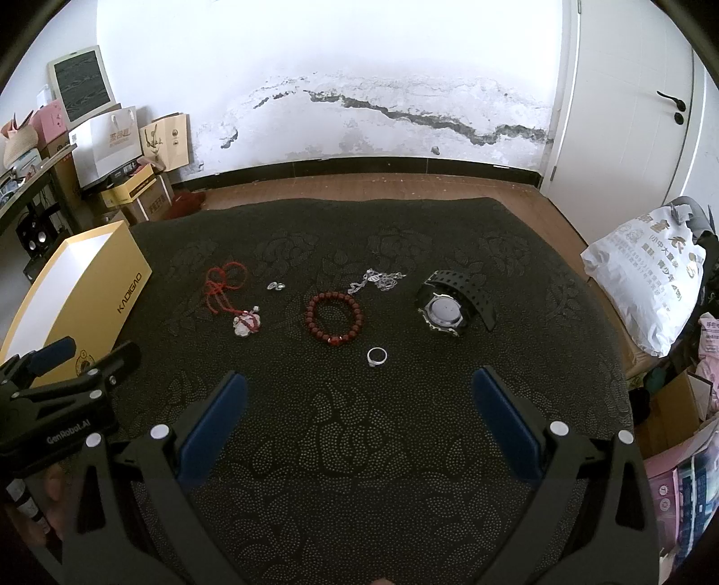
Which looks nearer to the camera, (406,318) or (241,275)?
(406,318)

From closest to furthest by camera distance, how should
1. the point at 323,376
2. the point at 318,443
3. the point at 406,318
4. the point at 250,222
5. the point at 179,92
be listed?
the point at 318,443, the point at 323,376, the point at 406,318, the point at 250,222, the point at 179,92

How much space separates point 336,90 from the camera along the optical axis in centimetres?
115.7

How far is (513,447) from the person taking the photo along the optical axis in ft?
0.224

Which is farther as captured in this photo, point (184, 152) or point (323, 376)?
point (184, 152)

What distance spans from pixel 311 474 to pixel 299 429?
0.142 ft

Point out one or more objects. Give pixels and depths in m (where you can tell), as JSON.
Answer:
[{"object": "cloth", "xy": [360, 473], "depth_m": 0.192}, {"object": "ring", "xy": [376, 356]}]

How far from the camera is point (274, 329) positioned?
0.950ft

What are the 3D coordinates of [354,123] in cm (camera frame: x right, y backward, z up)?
(-3.5, -130.4, 94.1)

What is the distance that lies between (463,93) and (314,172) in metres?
0.990

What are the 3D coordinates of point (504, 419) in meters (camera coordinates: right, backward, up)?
(0.049, -0.077, -0.042)

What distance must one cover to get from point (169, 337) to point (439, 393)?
31.7 cm

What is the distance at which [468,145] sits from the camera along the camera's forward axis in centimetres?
137.2

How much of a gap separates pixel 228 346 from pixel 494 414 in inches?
10.70

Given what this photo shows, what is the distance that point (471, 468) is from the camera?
0.187m

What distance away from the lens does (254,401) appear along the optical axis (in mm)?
233

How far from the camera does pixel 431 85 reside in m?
1.121

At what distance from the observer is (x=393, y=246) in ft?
1.236
